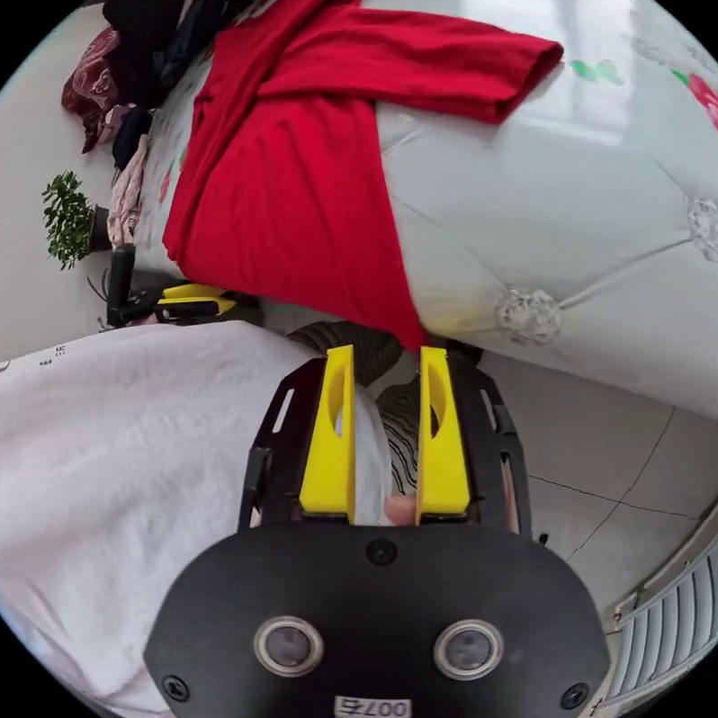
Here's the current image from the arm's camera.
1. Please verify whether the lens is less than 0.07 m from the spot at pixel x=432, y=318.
Nope.
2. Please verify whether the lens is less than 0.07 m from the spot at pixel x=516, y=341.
Nope.
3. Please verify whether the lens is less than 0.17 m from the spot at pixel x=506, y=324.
Yep.
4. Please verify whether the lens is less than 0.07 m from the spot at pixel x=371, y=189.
Nope.
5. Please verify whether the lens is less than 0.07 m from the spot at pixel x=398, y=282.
Nope.
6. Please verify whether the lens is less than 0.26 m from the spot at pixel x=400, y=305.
Yep.
